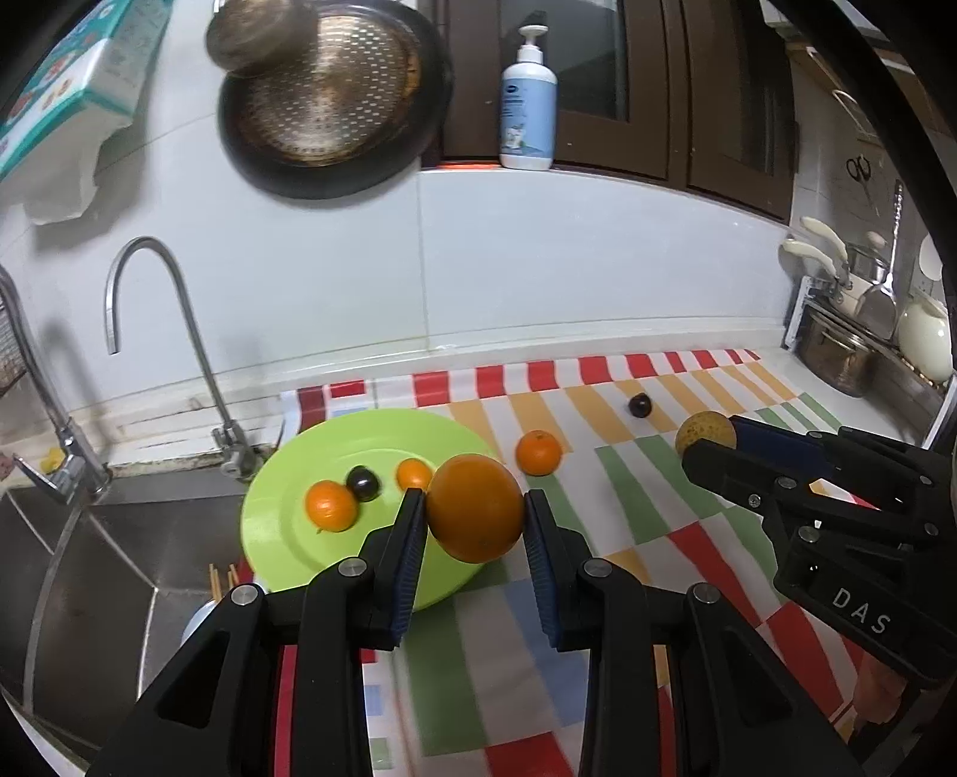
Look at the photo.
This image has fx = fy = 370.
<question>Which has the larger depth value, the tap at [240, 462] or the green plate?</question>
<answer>the tap</answer>
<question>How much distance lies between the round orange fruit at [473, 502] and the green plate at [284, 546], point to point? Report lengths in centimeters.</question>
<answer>21.1 cm</answer>
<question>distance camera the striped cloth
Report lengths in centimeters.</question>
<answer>16.4 cm</answer>
